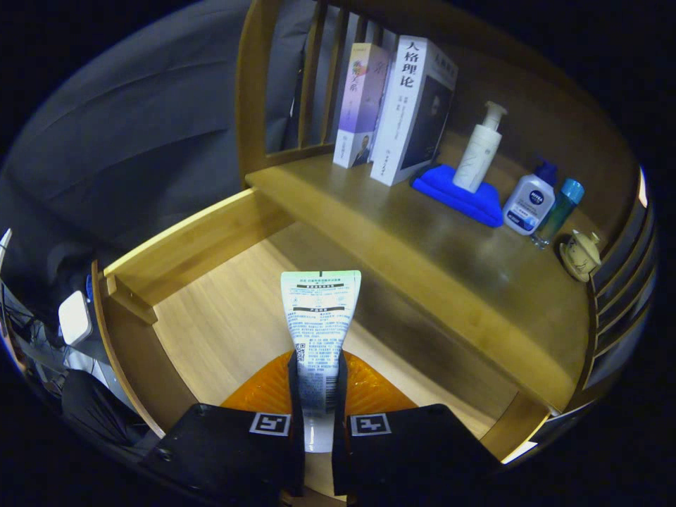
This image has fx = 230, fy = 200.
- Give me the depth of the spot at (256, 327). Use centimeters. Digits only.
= 24.2
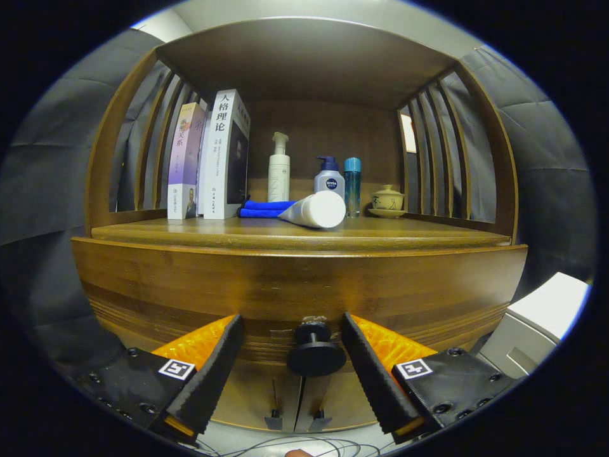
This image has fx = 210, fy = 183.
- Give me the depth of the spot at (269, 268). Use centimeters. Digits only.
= 13.5
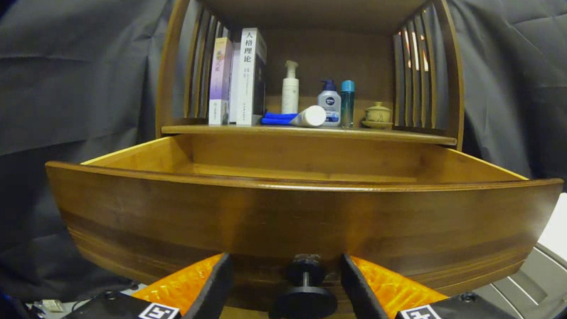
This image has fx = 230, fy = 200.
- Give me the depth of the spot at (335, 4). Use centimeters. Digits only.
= 46.7
